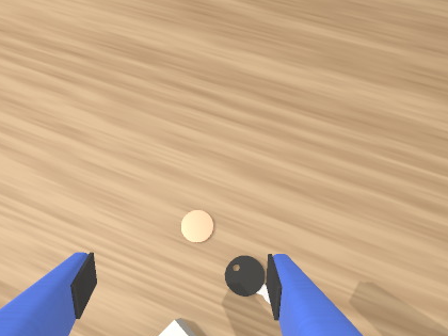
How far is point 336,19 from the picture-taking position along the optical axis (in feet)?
0.838

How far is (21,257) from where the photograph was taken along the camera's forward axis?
22.8cm

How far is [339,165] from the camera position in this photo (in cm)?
22.5

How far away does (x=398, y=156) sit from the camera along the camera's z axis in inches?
8.78

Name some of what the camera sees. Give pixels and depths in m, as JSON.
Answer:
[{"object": "key", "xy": [246, 277], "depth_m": 0.208}, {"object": "coin", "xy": [197, 226], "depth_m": 0.221}]

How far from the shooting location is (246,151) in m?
0.234

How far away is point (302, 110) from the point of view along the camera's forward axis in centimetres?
23.9

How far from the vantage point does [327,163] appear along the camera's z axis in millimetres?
226

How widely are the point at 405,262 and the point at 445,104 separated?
97 mm

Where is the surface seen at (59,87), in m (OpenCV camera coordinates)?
(-0.114, -0.056, 0.264)

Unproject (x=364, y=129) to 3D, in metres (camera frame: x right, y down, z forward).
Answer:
(0.083, -0.022, 0.230)

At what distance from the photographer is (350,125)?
23.2cm
